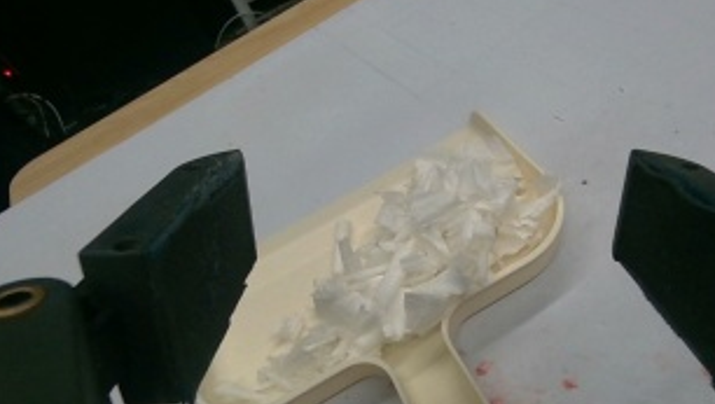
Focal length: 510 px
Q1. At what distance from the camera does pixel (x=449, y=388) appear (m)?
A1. 0.189m

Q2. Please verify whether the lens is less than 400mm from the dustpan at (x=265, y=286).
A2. yes

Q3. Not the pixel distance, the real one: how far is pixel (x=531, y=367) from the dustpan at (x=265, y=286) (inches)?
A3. 5.3in

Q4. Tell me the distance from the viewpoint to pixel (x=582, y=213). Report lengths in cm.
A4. 21.8cm

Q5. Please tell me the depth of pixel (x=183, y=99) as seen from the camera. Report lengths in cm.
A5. 45.0cm

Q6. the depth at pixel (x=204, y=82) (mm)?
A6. 457mm

